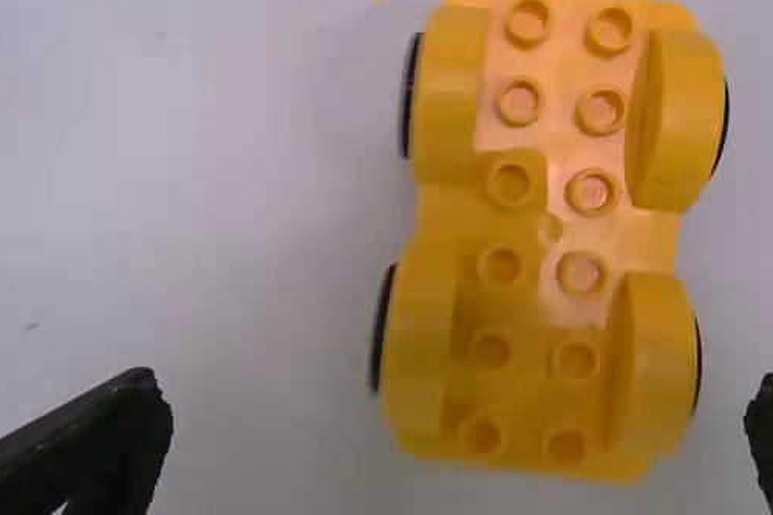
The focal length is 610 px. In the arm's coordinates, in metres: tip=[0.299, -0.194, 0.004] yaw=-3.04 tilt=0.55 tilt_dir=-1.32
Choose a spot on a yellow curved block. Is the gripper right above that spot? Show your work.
Yellow curved block: at (568, 107)
Going straight down, the gripper lands at: (464, 379)
Gap right in the image: about 0.020 m
Gap up in the image: about 0.050 m
Image right, in the arm's axes = (cos(yaw), sin(yaw)) = (cos(-3.04), sin(-3.04)) = (-0.995, -0.101)
Image up, in the arm's axes = (-sin(yaw), cos(yaw)) = (0.101, -0.995)
Move = gap right * image right + gap up * image up = 0.020 * (-0.995, -0.101) + 0.050 * (0.101, -0.995) = (-0.015, -0.052) m
Goal = tip + move = (0.299, -0.194) + (-0.015, -0.052) = (0.284, -0.246) m
Length of the move = sqrt((-0.015)^2 + (-0.052)^2) = 0.054 m
Lined up (within 0.02 m)? 0.054 >= 0.02, so no
